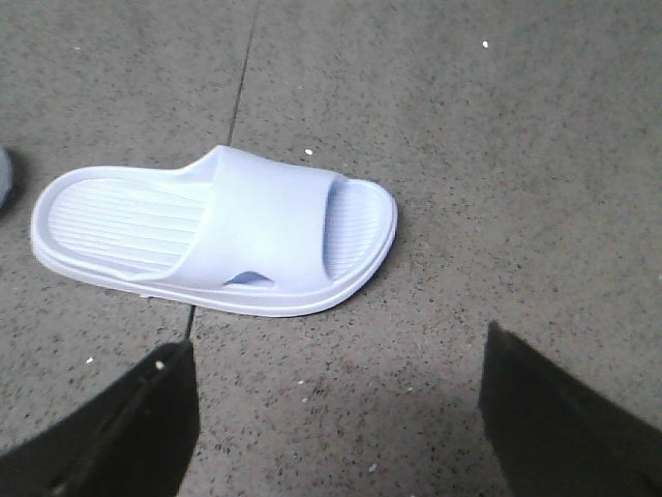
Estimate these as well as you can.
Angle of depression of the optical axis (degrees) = 60
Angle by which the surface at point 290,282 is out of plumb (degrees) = 41
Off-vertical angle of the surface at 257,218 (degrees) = 69
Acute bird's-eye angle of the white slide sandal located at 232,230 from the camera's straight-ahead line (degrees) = 87
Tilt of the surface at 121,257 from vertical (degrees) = 86
